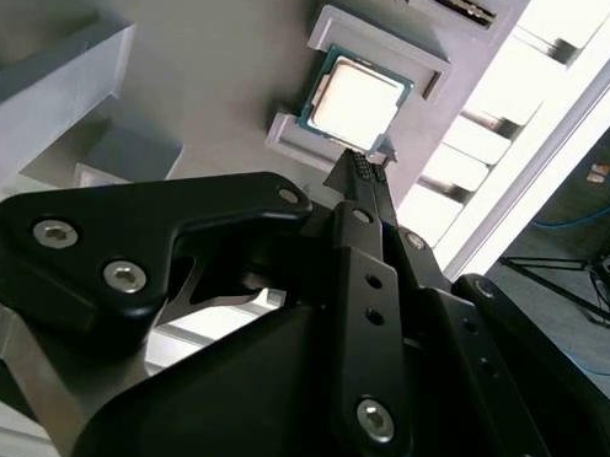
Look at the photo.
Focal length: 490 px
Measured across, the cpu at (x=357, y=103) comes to 3.6 cm.
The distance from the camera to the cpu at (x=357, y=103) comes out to 20.2 cm.
